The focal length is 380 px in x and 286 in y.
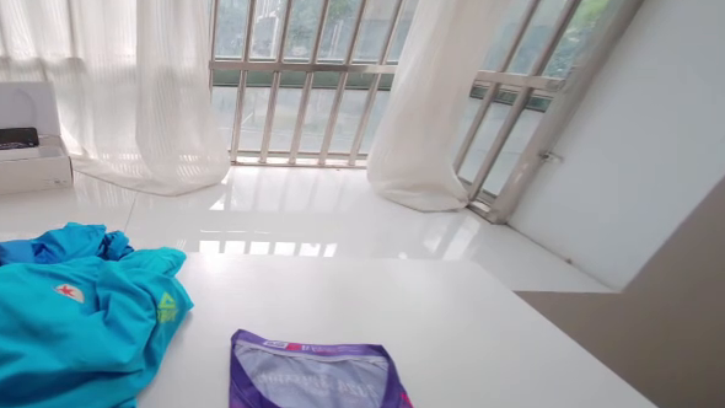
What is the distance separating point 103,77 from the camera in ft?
2.81

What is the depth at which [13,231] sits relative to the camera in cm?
118.6

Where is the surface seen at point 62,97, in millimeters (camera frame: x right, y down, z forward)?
(-831, -412, 868)

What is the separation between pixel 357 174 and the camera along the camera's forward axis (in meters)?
1.34

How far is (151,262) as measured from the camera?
0.47m

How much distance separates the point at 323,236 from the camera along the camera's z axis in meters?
1.55

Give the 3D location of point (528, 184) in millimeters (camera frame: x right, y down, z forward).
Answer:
(341, -67, 1109)

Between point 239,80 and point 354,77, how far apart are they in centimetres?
36.0

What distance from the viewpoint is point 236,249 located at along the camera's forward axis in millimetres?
1523

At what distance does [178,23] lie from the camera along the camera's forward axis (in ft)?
2.83

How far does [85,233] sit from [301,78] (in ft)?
2.93

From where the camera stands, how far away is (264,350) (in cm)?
47.0

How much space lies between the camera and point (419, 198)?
1201mm

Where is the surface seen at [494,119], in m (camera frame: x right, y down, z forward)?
(0.311, -0.292, 1.191)

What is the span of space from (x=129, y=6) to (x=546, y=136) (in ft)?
3.44

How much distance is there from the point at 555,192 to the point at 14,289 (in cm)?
103.9
